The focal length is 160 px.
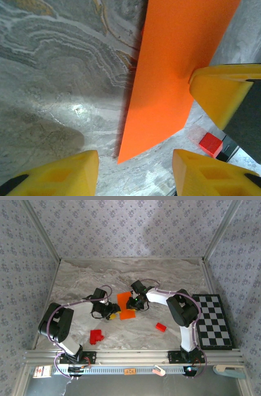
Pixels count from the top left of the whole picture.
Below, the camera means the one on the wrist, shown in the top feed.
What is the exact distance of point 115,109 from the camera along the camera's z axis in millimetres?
98

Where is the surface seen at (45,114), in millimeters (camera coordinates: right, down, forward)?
(-38, 7, 69)

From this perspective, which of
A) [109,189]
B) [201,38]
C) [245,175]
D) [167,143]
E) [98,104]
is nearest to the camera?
[245,175]

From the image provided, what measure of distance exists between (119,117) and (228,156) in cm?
55.0

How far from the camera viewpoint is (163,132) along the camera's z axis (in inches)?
6.33

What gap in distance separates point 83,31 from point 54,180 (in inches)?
2.49

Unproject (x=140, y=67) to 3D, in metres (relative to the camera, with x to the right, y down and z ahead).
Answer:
(0.004, -0.018, 0.093)

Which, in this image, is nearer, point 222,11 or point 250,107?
point 250,107

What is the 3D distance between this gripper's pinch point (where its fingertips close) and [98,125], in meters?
0.03

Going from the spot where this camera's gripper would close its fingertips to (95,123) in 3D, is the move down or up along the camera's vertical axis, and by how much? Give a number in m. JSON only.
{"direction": "up", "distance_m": 0.021}

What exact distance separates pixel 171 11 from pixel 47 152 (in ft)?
0.32

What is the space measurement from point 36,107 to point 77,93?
0.70 inches

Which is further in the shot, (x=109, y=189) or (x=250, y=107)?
(x=109, y=189)

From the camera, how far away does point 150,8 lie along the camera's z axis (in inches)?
3.03

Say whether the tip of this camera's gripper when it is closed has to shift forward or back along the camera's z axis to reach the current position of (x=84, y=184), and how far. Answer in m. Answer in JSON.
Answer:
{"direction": "back", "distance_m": 0.023}

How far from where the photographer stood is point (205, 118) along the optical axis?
24.3cm

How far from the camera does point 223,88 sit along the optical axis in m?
0.10

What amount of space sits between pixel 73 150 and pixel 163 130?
93 mm

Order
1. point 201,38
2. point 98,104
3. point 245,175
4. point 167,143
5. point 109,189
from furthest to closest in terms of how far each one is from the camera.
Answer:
point 167,143
point 109,189
point 201,38
point 98,104
point 245,175

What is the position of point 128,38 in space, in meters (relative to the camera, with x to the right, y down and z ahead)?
(-0.002, -0.029, 0.079)

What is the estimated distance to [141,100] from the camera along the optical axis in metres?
0.11

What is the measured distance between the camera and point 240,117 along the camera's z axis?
0.322 feet

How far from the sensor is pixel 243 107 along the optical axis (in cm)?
9.5

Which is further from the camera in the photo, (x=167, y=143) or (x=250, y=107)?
(x=167, y=143)

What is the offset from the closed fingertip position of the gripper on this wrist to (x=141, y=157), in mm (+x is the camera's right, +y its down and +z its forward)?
(7, 23, 63)

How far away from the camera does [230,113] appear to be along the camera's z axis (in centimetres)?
10.0

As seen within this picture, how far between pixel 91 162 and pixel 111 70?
1.87 inches
